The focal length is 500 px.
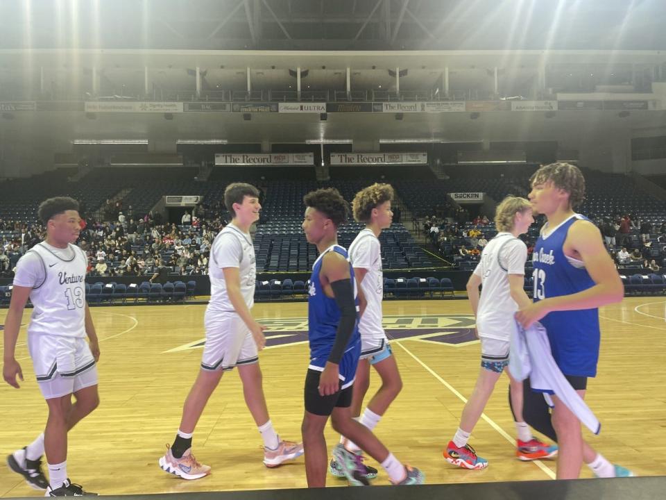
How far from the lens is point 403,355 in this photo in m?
6.86

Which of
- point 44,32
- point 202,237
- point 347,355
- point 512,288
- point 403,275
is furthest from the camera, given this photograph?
point 44,32

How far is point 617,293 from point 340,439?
222 cm

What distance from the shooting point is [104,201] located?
80.5 feet

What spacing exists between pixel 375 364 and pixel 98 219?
74.4 feet

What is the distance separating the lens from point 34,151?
93.2 feet

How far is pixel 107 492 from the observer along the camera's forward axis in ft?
9.04

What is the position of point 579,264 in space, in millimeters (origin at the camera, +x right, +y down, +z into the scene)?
(1004, 58, 2027)

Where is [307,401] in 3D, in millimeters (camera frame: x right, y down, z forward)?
(-115, 689, 2266)

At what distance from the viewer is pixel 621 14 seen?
23906mm

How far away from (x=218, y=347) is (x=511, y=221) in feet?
6.64

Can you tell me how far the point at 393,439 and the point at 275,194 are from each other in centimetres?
2221

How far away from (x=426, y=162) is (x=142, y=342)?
909 inches

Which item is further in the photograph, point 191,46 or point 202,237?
point 191,46

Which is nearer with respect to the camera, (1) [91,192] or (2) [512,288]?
(2) [512,288]

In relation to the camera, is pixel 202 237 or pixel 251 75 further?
pixel 251 75

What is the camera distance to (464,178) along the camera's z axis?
2908cm

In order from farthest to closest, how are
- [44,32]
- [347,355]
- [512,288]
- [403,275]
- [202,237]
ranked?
[44,32]
[202,237]
[403,275]
[512,288]
[347,355]

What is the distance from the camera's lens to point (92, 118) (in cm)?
2300

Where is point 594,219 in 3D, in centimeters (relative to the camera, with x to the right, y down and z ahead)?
(1099, -130, 2095)

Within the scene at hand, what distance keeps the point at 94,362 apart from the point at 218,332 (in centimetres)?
72

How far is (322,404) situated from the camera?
2227 mm

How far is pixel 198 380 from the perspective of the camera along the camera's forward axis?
3.07 m
